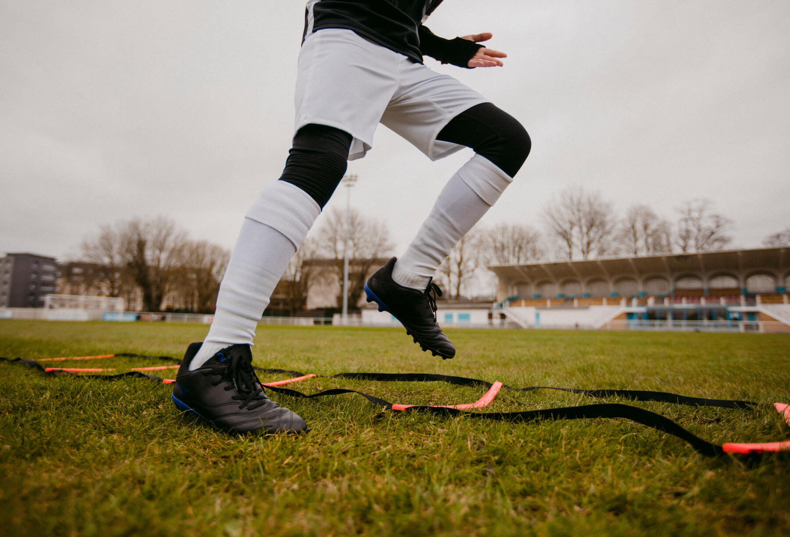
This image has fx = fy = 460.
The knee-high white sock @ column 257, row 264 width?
9.8 cm
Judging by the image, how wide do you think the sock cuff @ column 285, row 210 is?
11.3 cm
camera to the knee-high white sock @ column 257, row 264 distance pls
83.6 cm
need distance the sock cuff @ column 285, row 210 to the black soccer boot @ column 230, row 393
34.7 cm
